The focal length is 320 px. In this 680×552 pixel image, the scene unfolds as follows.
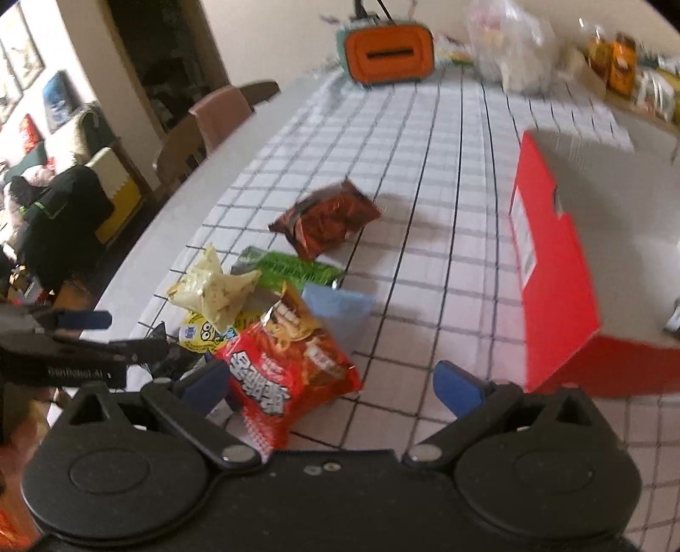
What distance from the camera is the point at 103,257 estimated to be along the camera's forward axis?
1.426 metres

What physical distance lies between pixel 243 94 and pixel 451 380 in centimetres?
86.3

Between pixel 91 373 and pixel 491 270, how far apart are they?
33.0cm

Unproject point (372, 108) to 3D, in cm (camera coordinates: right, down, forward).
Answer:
(7.0, -33.1, 50.9)

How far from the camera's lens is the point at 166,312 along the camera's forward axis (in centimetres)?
31.7

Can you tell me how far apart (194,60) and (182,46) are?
8.38 inches

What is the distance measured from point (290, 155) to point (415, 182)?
0.664ft

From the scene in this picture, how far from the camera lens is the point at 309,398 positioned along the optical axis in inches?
7.64

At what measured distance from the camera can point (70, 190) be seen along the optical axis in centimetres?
112.2

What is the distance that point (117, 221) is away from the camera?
152.1 centimetres

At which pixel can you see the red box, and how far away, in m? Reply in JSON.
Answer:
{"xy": [552, 271], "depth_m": 0.178}

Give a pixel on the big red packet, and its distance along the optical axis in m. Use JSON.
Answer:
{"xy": [289, 377], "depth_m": 0.197}

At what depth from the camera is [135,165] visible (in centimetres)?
159.6

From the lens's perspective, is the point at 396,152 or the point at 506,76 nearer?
the point at 396,152

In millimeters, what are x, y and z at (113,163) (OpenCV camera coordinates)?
(-1292, -739, 1414)

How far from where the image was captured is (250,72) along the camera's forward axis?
3.336 feet

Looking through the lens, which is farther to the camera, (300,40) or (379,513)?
(300,40)

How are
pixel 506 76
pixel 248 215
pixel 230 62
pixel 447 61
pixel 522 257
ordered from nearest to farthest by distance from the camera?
pixel 522 257 → pixel 248 215 → pixel 506 76 → pixel 447 61 → pixel 230 62

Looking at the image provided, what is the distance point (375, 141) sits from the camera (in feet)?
1.427
